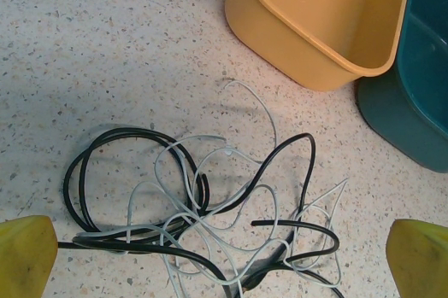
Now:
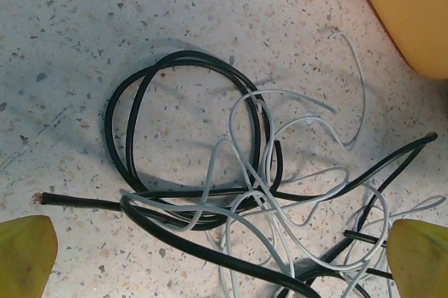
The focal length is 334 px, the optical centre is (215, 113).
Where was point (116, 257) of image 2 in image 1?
[93, 292]
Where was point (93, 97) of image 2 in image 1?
[53, 180]
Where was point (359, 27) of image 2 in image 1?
[252, 72]
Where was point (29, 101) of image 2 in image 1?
[7, 194]
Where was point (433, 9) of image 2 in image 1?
[291, 46]
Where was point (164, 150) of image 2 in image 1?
[114, 204]
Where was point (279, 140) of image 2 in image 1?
[205, 173]
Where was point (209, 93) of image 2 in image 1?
[140, 154]
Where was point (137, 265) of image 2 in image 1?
[111, 295]
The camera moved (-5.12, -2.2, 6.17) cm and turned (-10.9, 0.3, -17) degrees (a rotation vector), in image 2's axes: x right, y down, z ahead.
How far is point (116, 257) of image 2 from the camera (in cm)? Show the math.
Match in image 1: (93, 292)
Lens distortion: small
Corrected for the turn = (93, 292) rotated by (10.9, -0.3, 17) degrees = (64, 179)
Parallax in y = 179 − 257 = -78 px
Pixels from centre = 179 − 113 = 66 px
Depth = (focal length × move down − pixels from centre × move ahead) ÷ parallax = (334 × (-2.2) − 66 × 6.17) ÷ (-78) = (-734.8 − 407.22) ÷ (-78) = -1142.02 ÷ (-78) = 14.6 cm
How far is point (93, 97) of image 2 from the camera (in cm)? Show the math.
Match in image 1: (53, 180)
Lens distortion: small
Corrected for the turn = (53, 180) rotated by (10.9, -0.3, 17) degrees = (49, 67)
Parallax in x = 49 − 93 = -44 px
Pixels from centre = 49 − 215 = -166 px
Depth = (focal length × move right − pixels from centre × move ahead) ÷ parallax = (334 × (-5.12) − (-166) × 6.17) ÷ (-44) = (-1710.08 − (-1024.22)) ÷ (-44) = -685.86 ÷ (-44) = 15.6 cm
